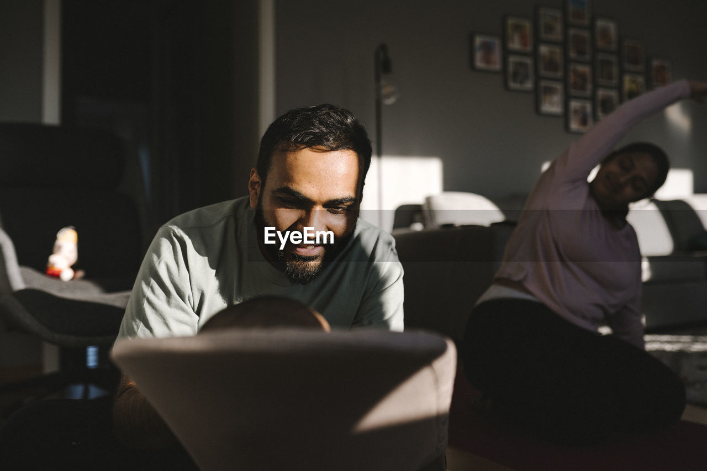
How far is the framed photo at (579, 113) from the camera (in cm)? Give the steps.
Opposite edges: (579, 98), (579, 133)
Actual span ≈ 25.0 cm
Span in pixels = 133 - 98 = 35 px
Focal length ≈ 520 px
Distance from the camera = focal length × actual span / span in pixels = 520 × 25.0 / 35 = 371.4 cm
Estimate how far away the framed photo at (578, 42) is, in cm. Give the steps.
Opposite edges: (579, 27), (579, 61)
Actual span ≈ 24.1 cm
Span in pixels = 61 - 27 = 34 px
Distance from the camera = focal length × actual span / span in pixels = 520 × 24.1 / 34 = 368.6 cm
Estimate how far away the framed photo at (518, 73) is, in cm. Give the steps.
Opposite edges: (520, 55), (520, 91)
Actual span ≈ 24.9 cm
Span in pixels = 91 - 55 = 36 px
Distance from the camera = focal length × actual span / span in pixels = 520 × 24.9 / 36 = 359.7 cm
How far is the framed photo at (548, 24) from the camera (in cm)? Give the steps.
Opposite edges: (550, 7), (550, 42)
Actual span ≈ 24.4 cm
Span in pixels = 42 - 7 = 35 px
Distance from the camera = focal length × actual span / span in pixels = 520 × 24.4 / 35 = 362.5 cm
